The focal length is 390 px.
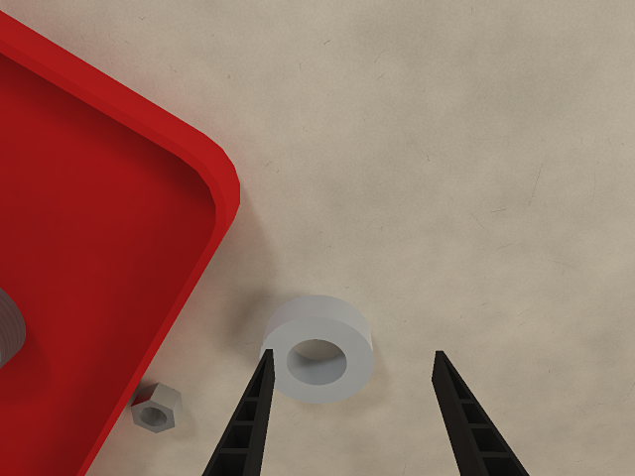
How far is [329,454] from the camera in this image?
0.873 ft

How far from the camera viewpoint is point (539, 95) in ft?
0.527

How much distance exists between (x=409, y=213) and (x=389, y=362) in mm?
94

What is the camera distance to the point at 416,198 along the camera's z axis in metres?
0.182

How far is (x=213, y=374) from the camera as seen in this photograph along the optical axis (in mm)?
238

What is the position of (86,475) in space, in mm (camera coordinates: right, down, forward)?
(-171, 176, 288)

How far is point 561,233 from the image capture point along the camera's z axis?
0.614ft

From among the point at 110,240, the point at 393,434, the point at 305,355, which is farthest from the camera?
the point at 393,434

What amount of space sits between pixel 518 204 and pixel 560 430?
16.3cm

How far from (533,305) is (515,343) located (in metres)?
0.026

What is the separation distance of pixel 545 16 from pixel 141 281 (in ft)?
0.712

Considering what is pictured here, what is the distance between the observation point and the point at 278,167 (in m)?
0.179

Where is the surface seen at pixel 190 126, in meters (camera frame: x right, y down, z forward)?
(-0.056, -0.049, 0.171)

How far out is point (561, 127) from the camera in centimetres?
16.6

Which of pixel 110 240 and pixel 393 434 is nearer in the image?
pixel 110 240

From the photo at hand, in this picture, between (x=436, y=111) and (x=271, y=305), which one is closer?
(x=436, y=111)

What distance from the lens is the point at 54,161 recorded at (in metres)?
0.179
